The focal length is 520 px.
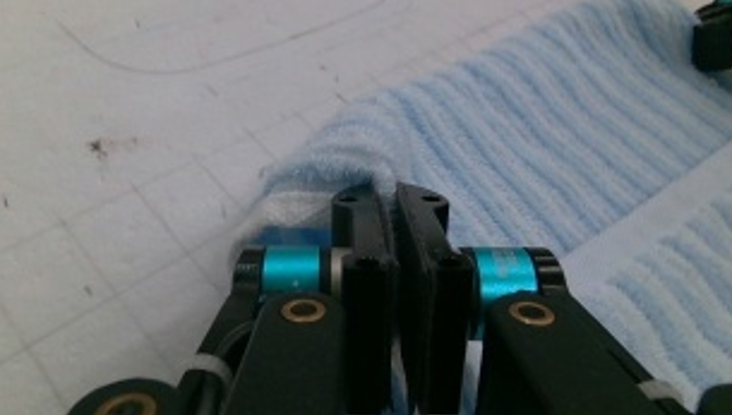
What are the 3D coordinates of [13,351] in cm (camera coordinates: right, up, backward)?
(-7.3, -3.0, -10.3)

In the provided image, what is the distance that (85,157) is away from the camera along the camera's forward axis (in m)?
0.136

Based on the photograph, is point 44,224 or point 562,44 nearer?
point 44,224

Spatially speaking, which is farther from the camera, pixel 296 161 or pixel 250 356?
pixel 296 161

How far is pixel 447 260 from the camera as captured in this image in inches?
3.23

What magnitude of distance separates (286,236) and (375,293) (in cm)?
4.7

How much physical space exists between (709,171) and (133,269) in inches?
8.87

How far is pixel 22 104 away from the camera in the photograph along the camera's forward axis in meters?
0.140

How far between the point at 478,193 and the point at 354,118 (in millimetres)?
48

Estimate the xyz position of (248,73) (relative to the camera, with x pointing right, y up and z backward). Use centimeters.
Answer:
(-4.1, 4.6, -17.8)

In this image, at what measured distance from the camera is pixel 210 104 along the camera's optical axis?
0.163 meters

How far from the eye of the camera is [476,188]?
0.175 metres

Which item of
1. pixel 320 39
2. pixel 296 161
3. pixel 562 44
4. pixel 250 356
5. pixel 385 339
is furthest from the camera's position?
pixel 562 44

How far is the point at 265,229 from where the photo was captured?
0.122 m

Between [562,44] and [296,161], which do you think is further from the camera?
[562,44]

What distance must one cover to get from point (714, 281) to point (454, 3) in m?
0.163

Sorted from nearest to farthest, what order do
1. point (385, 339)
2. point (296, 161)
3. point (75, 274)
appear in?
point (385, 339) → point (75, 274) → point (296, 161)

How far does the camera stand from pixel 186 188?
141 millimetres

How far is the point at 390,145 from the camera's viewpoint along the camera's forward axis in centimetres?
15.7

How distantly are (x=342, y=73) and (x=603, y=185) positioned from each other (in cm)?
10.5

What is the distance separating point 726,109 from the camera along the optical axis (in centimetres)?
25.7

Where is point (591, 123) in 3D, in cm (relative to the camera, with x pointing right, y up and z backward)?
(9.2, 3.4, -21.9)

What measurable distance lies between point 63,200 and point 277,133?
65 mm
